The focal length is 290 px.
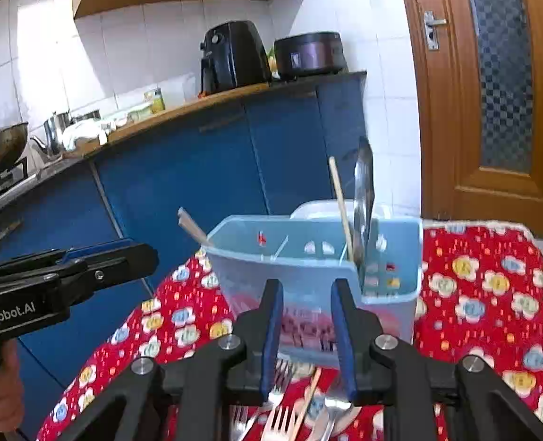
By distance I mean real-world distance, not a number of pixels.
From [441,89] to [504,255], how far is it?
104.5 centimetres

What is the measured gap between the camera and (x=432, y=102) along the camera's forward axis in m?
1.086

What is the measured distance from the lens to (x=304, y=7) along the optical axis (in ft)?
4.111

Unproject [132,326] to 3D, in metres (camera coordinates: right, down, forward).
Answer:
(-0.209, 0.156, 0.376)

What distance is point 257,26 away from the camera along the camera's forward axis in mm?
1372

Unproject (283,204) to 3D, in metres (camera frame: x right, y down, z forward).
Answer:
(0.043, -0.058, 1.041)

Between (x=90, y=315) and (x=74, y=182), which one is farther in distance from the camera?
(x=90, y=315)

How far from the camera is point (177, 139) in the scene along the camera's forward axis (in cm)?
69.0

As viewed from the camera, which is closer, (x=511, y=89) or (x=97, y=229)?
(x=97, y=229)

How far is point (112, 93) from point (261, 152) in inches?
26.56

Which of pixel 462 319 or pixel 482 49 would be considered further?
pixel 482 49

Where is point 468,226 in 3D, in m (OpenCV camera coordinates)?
(0.303, 0.012, 0.373)

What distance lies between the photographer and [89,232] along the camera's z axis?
57.0 centimetres

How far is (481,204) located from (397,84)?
28.30 inches

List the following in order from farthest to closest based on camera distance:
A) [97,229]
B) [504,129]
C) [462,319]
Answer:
[504,129] → [97,229] → [462,319]

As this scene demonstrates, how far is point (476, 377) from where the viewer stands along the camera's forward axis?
0.181 ft

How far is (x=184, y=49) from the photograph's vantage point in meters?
1.118

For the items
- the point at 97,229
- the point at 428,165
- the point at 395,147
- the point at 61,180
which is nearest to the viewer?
the point at 61,180

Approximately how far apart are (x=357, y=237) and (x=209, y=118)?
0.627 metres

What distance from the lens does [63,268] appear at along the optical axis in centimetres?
10.7

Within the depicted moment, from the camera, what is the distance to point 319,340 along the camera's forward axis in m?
0.254

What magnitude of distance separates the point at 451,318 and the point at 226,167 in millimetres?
702

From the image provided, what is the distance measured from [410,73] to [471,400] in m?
1.414
